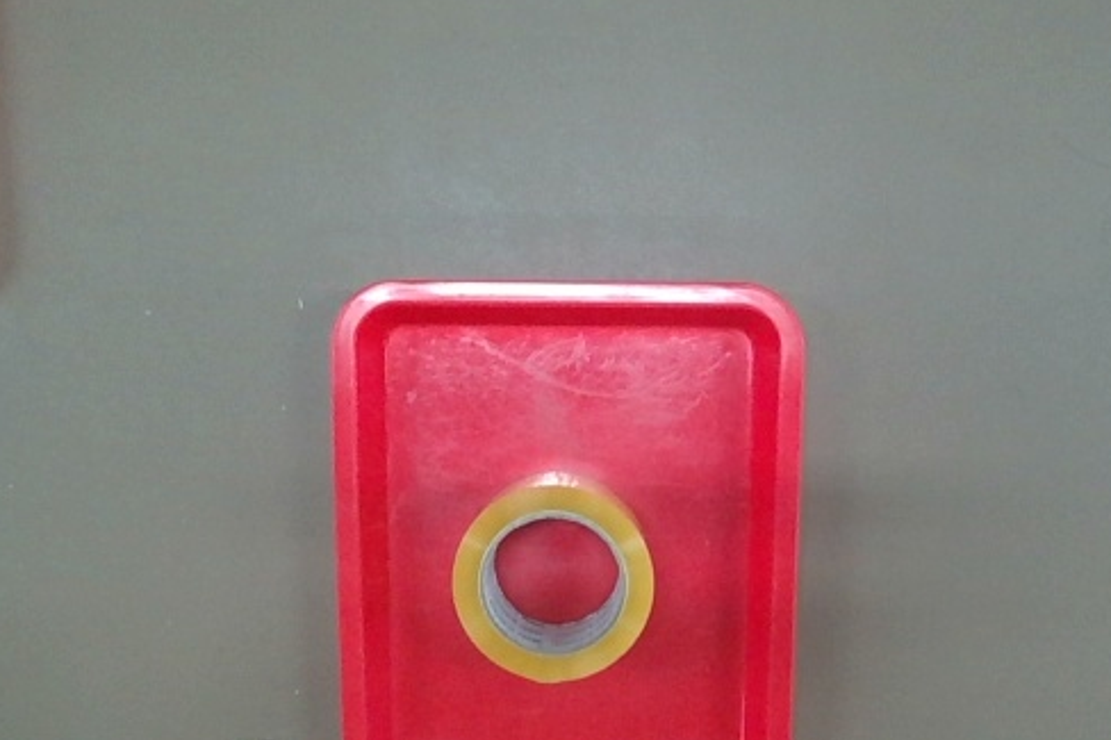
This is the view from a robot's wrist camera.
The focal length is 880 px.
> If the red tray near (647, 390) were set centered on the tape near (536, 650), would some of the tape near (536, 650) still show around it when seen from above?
no
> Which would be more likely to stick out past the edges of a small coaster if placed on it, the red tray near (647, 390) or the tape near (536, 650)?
the red tray
